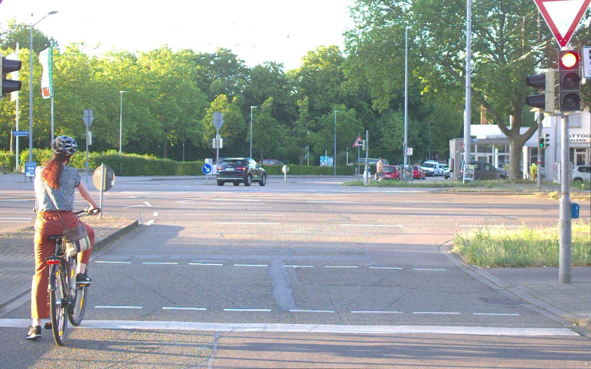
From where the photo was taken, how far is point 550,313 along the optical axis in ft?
39.1

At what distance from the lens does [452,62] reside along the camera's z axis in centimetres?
6970

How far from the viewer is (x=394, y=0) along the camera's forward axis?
66450 millimetres

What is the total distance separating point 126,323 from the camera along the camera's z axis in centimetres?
1033

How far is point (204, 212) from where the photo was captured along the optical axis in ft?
93.6

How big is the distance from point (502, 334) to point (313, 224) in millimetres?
14965

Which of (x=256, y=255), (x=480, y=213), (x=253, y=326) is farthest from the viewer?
(x=480, y=213)

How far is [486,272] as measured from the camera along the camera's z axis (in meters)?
16.1

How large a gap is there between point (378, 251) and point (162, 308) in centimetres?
820

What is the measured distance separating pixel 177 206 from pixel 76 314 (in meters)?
21.3

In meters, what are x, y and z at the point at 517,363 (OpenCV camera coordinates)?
(1.82, 1.47, 8.56)

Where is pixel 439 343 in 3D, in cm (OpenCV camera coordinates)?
(130, 145, 945)

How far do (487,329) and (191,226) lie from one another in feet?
46.7

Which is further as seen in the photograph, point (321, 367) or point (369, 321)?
point (369, 321)

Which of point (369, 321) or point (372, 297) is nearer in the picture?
point (369, 321)

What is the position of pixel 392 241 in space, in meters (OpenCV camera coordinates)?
(2.01, 1.22, 21.46)

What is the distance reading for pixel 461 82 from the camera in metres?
74.2

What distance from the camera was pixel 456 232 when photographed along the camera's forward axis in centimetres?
2395

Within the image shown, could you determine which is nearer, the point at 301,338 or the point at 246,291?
the point at 301,338

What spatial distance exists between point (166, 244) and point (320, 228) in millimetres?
5825

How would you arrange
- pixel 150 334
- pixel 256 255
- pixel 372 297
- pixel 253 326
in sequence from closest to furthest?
pixel 150 334, pixel 253 326, pixel 372 297, pixel 256 255

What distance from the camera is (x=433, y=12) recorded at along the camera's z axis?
64.3 meters

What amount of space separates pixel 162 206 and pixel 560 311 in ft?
65.1
